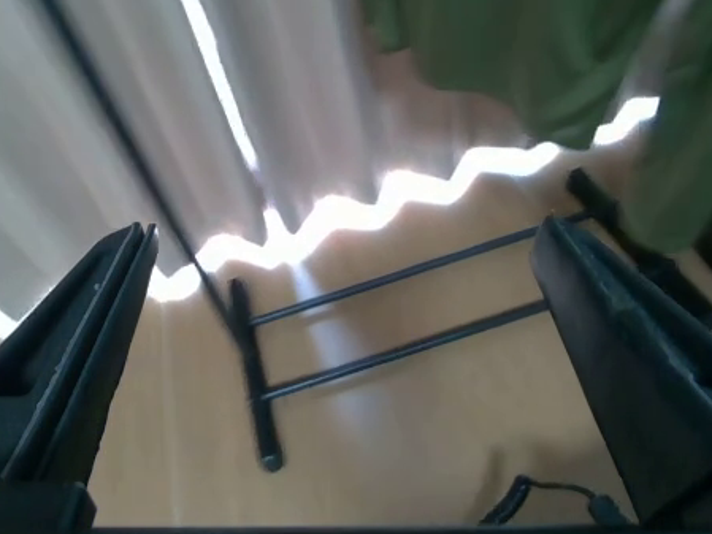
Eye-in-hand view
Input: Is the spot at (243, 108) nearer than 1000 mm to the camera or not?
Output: yes
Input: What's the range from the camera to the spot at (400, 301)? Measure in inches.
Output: roughly 39.3 in
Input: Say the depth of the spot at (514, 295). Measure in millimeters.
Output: roughly 977 mm
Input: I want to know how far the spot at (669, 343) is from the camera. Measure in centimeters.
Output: roughly 13.4 cm
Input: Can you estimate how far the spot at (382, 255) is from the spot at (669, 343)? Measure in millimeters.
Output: roughly 937 mm
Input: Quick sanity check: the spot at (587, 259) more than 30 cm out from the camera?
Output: no
